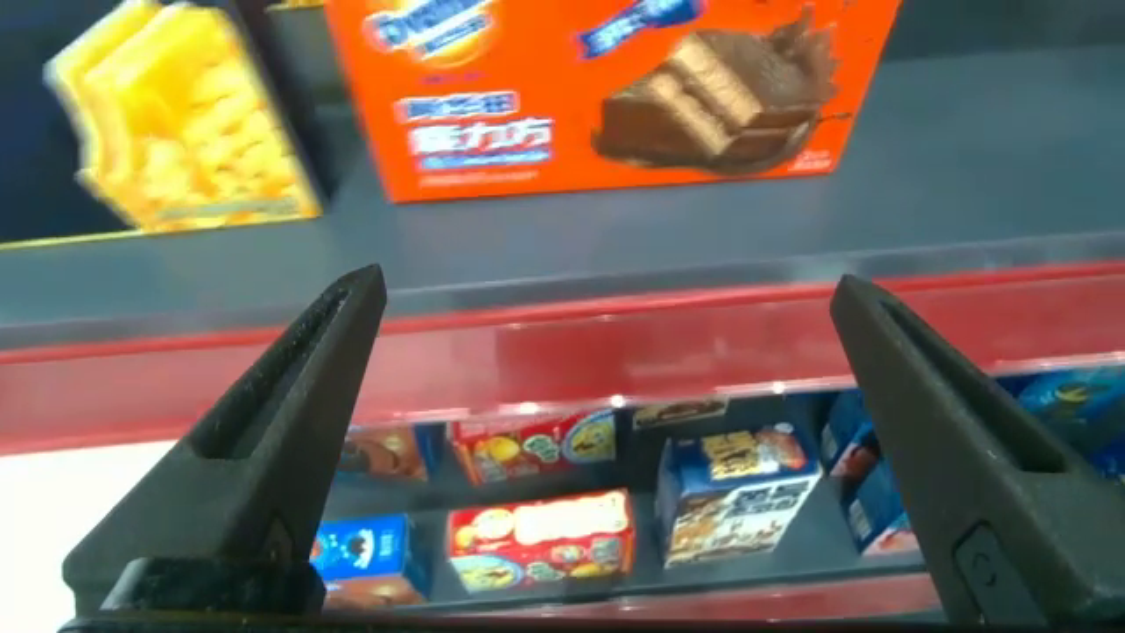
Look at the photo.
Question: Between the grey shelf board at x=971, y=187 and the image centre, which has the smaller pixel x-coordinate, the object or the centre?
Answer: the centre

Question: If the image were mirrored left to right before planning, on which side, left or right, would the grey shelf board at x=971, y=187 appear?
Answer: left

